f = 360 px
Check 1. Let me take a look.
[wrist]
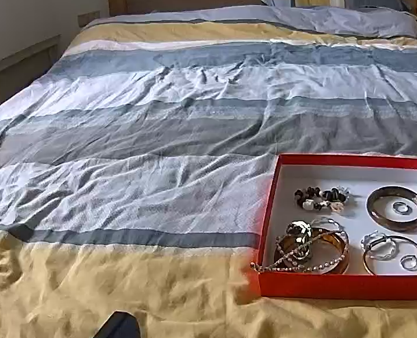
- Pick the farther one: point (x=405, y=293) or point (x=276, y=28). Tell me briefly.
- Point (x=276, y=28), I'd say.
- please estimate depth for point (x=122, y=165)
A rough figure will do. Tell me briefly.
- It's about 22 inches away.
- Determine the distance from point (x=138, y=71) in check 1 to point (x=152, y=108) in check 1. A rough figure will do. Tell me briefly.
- The distance is about 16 inches.
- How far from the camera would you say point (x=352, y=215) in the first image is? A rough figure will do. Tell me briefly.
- I'd estimate 16 inches.
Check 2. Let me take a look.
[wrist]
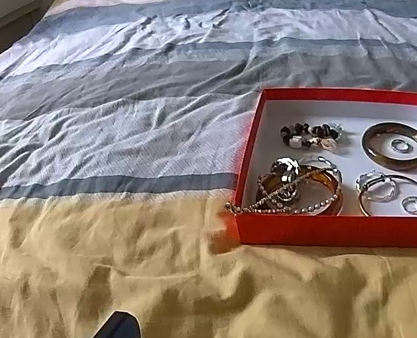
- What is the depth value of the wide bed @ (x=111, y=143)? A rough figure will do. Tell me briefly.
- It's 17 inches away.
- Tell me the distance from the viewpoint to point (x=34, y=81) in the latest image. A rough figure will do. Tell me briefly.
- The depth is 29 inches.
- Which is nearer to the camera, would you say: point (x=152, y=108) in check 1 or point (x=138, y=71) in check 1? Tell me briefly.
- Going with point (x=152, y=108) in check 1.
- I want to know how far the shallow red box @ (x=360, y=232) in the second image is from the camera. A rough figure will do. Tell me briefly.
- 10 inches from the camera.
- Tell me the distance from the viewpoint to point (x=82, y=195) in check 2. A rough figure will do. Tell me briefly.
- About 14 inches from the camera.
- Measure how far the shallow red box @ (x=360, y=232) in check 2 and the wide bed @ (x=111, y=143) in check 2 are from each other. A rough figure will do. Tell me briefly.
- I'd say 12 inches.
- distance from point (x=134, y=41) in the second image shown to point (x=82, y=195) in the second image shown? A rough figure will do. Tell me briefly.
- Around 22 inches.
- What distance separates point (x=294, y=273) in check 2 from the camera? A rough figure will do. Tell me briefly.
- Close to 10 inches.
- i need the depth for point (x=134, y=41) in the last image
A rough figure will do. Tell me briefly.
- 32 inches.
